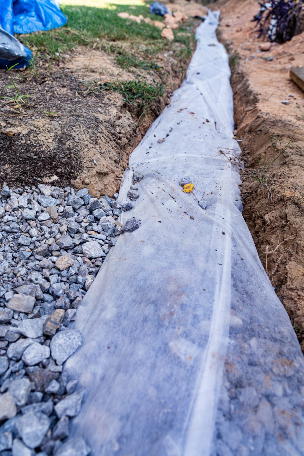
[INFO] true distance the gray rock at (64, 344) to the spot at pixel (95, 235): 23 cm.
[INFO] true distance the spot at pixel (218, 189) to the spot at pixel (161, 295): 31 cm.
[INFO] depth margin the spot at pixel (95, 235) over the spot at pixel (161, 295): 14 cm.
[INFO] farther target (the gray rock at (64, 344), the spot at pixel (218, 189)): The spot at pixel (218, 189).
